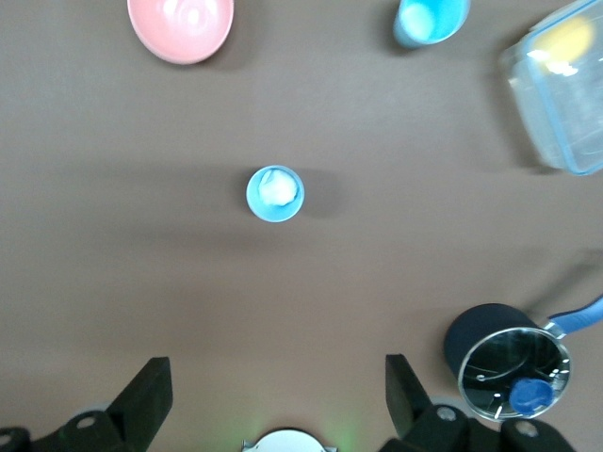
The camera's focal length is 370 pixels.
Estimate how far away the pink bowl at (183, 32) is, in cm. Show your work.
Real size ≈ 12.2 cm
Edge pixels: (136, 32), (228, 32)
Apparent size = 228 - 136 = 92 px
Distance from the camera = focal length * real size / apparent size = 370 * 12.2 / 92 = 49.1 cm
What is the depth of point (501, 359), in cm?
61.0
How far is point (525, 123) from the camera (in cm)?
51.7
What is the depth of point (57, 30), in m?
0.513
